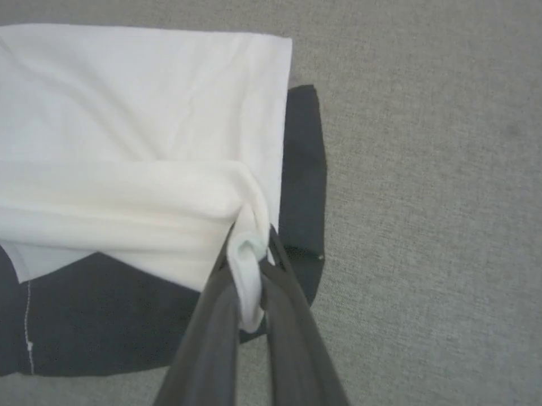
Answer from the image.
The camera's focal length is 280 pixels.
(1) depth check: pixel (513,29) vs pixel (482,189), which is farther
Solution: pixel (513,29)
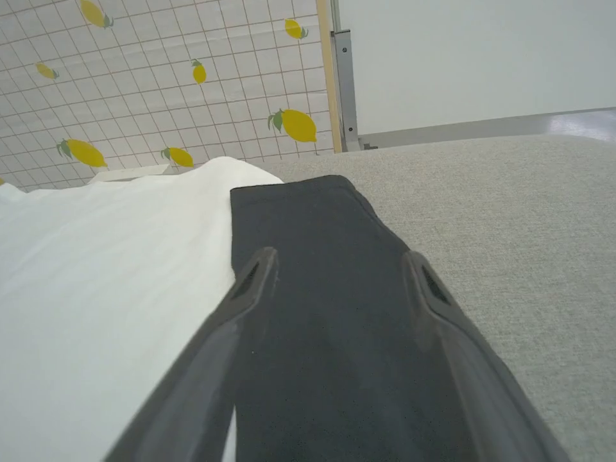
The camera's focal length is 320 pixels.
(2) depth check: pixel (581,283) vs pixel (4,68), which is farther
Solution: pixel (4,68)
